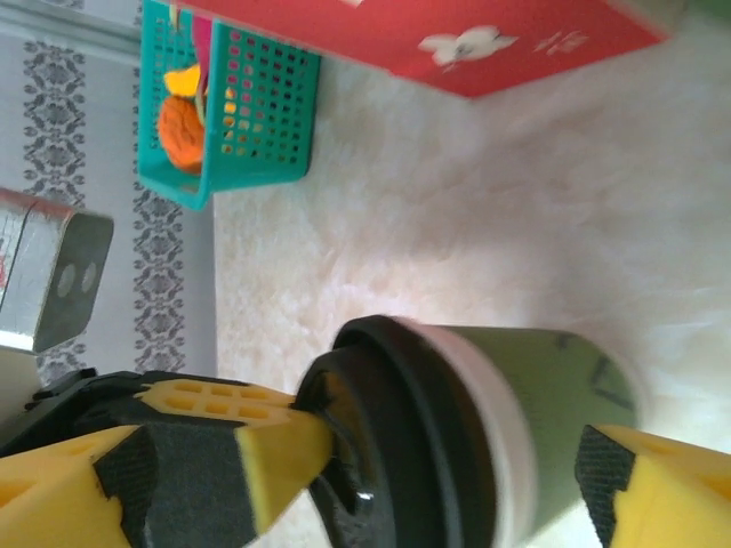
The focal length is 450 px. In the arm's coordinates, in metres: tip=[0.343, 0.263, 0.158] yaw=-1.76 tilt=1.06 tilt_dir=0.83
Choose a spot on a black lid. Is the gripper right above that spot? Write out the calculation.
Black lid: pixel (392, 356)
Where the gripper would land: (472, 423)
Gap right in the image ≈ -0.022 m
Gap up in the image ≈ 0.014 m
Image right, in the arm's axes = (cos(yaw), sin(yaw)) = (cos(-1.76), sin(-1.76)) = (-0.188, -0.982)
Image up, in the arm's axes = (-sin(yaw), cos(yaw)) = (0.982, -0.188)
Move = gap right * image right + gap up * image up = -0.022 * (-0.188, -0.982) + 0.014 * (0.982, -0.188) = (0.018, 0.019) m
Target = tip + move = (0.343, 0.263) + (0.018, 0.019) = (0.361, 0.282) m
Length of the move = sqrt(0.018^2 + 0.019^2) = 0.026 m
Lined up (within 0.02 m)? 0.026 >= 0.02, so no
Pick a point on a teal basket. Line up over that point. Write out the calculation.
Teal basket: pixel (259, 125)
Where the gripper would land: (472, 423)
Gap right in the image ≈ -0.281 m
Gap up in the image ≈ 0.171 m
Image right, in the arm's axes = (cos(yaw), sin(yaw)) = (cos(-1.76), sin(-1.76)) = (-0.188, -0.982)
Image up, in the arm's axes = (-sin(yaw), cos(yaw)) = (0.982, -0.188)
Move = gap right * image right + gap up * image up = -0.281 * (-0.188, -0.982) + 0.171 * (0.982, -0.188) = (0.221, 0.244) m
Target = tip + move = (0.343, 0.263) + (0.221, 0.244) = (0.564, 0.507) m
Length of the move = sqrt(0.221^2 + 0.244^2) = 0.329 m
Lined up to begin with (within 0.02 m)? 0.329 >= 0.02, so no
